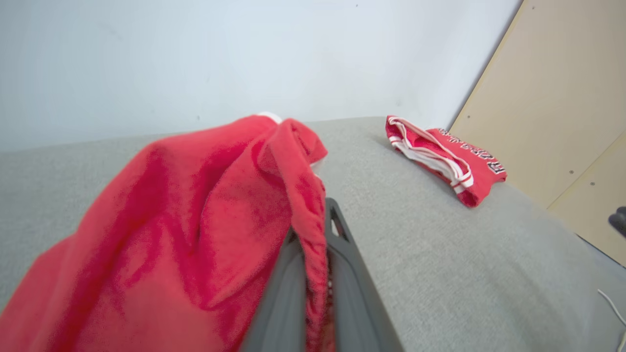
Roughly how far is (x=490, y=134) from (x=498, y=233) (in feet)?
3.283

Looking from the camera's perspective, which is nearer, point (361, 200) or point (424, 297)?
point (424, 297)

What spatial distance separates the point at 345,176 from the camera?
29.7 centimetres

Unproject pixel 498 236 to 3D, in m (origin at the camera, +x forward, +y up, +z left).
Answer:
(0.286, -0.081, -0.229)

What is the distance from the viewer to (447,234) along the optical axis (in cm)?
25.9

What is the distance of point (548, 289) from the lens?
245 mm

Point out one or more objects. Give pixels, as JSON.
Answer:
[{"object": "crumpled garment", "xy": [195, 210]}]

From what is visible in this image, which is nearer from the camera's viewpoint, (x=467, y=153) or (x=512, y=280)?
(x=512, y=280)

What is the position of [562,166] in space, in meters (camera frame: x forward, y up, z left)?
(0.876, 0.014, -0.970)

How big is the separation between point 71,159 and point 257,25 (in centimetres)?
43.4

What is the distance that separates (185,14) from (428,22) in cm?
74.2

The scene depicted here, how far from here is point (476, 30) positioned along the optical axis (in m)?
0.931

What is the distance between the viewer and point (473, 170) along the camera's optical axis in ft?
1.176

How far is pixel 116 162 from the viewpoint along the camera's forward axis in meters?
0.249

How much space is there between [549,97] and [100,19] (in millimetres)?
1353

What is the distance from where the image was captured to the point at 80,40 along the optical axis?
378 millimetres

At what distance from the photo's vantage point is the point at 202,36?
1.561 feet

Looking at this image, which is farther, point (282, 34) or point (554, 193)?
point (554, 193)
